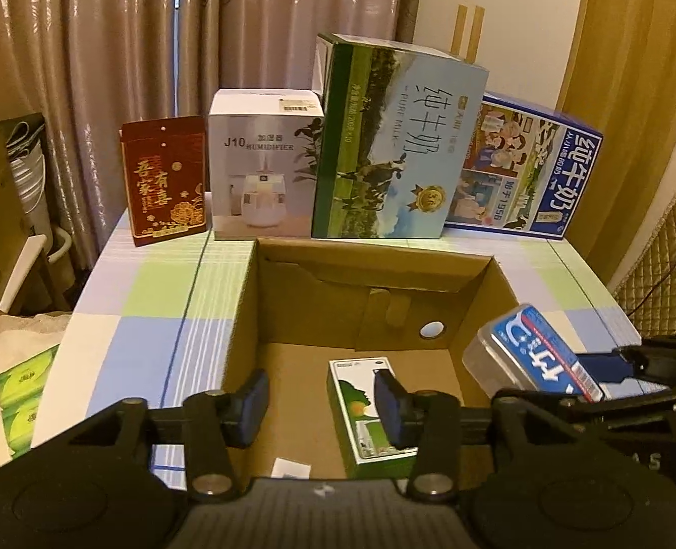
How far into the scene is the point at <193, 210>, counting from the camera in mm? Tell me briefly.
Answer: Depth: 472 mm.
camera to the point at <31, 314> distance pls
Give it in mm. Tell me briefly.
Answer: 895 mm, roughly.
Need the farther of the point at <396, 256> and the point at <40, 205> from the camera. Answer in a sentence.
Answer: It's the point at <40, 205>.
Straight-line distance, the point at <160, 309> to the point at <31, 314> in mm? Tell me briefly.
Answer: About 924 mm apart.
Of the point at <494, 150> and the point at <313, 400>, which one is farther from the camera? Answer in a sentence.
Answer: The point at <494, 150> is the more distant one.
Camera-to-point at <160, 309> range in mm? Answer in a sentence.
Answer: That's 387 mm.
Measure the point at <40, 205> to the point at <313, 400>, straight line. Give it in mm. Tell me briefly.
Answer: About 1322 mm, straight-line.
